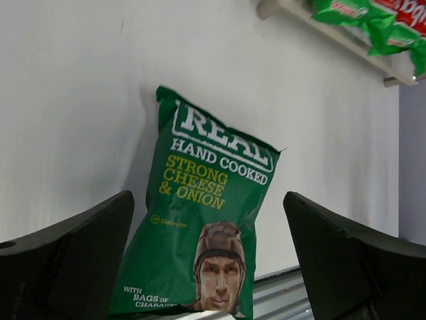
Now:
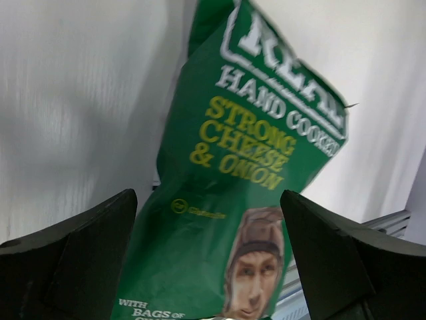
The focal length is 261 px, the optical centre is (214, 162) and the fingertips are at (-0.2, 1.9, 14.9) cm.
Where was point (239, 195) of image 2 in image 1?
[195, 211]
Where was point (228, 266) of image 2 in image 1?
[195, 262]
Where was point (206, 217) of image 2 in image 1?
[173, 225]
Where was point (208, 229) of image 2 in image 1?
[174, 233]
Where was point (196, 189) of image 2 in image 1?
[163, 208]
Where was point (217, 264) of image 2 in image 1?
[185, 259]
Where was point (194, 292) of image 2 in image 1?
[172, 279]
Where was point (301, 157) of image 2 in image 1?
[236, 186]
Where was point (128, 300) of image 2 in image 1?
[130, 287]
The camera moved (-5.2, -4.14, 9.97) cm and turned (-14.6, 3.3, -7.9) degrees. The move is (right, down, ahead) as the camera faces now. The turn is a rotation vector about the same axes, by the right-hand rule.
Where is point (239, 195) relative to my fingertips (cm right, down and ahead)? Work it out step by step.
Same point in image 1: (195, 211)
Lens distortion: small
Without the rotation = (195, 211) rotated by (14.6, -3.3, 7.9) degrees = (178, 140)
Disparity in x = 178 − 239 = -61 px
Pixels from centre = 178 − 214 = -36 px
Depth = (focal length × move right − pixels from centre × move ahead) ÷ disparity = (261 × (-5.2) − (-36) × 9.97) ÷ (-61) = (-1357.2 − (-358.92)) ÷ (-61) = -998.28 ÷ (-61) = 16.4 cm
Right of the camera = (x − centre x) × depth ÷ focal length = (239 − 214) × 16.4 ÷ 261 = 1.6 cm
Down from the camera = (y − centre y) × depth ÷ focal length = (195 − 162) × 16.4 ÷ 261 = 2.1 cm
Offset = (right, down, depth) − fingertips = (1.6, 2.1, 16.4) − (-0.2, 1.9, 14.9) = (1.8, 0.2, 1.5) cm
If I closed now, would that point be between the fingertips? maybe
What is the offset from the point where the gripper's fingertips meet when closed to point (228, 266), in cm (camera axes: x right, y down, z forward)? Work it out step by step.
Same point in image 1: (195, 262)
Lens distortion: small
Without the rotation = (195, 262) rotated by (14.6, -3.3, 7.9) degrees = (173, 187)
Disparity in y = 187 − 266 = -79 px
Pixels from centre = 187 − 162 = 25 px
Depth = (focal length × move down − pixels from centre × move ahead) ÷ disparity = (261 × (-4.14) − 25 × 9.97) ÷ (-79) = (-1080.54 − 249.25) ÷ (-79) = -1329.79 ÷ (-79) = 16.8 cm
Right of the camera = (x − centre x) × depth ÷ focal length = (228 − 214) × 16.8 ÷ 261 = 0.9 cm
Down from the camera = (y − centre y) × depth ÷ focal length = (266 − 162) × 16.8 ÷ 261 = 6.7 cm
Offset = (right, down, depth) − fingertips = (0.9, 6.7, 16.8) − (-0.2, 1.9, 14.9) = (1.1, 4.8, 1.9) cm
If I closed now, would that point be between the fingertips? no
